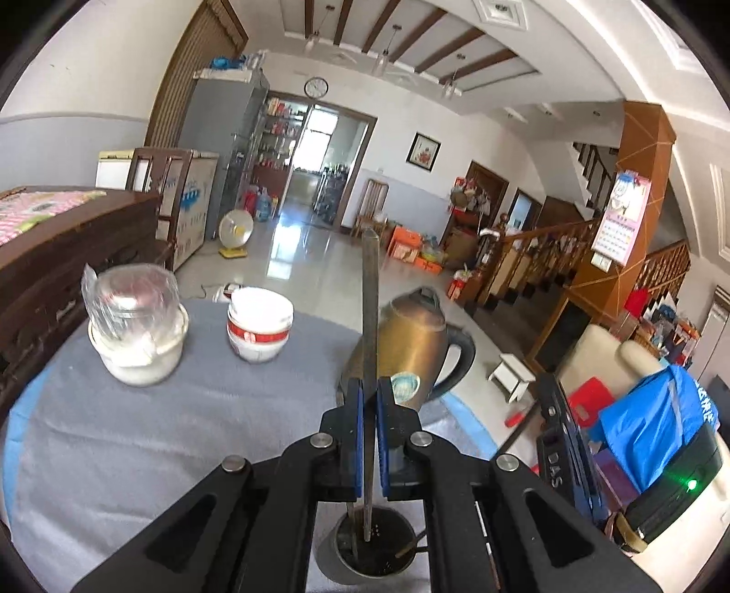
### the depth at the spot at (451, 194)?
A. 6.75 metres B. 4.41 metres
B.

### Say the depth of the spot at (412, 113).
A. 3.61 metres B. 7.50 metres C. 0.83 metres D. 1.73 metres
A.

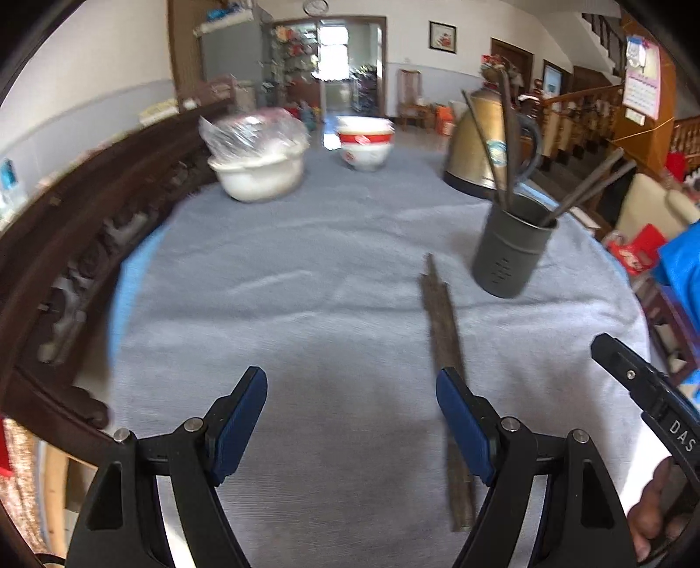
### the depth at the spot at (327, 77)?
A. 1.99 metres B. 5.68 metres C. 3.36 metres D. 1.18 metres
C.

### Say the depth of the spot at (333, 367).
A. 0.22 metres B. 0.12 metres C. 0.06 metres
A.

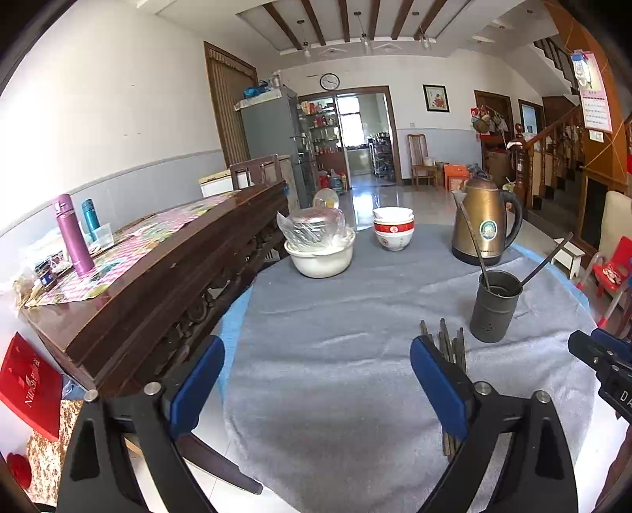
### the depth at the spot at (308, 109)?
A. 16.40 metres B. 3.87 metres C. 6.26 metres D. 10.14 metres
B.

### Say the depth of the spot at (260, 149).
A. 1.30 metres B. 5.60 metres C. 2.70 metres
C.

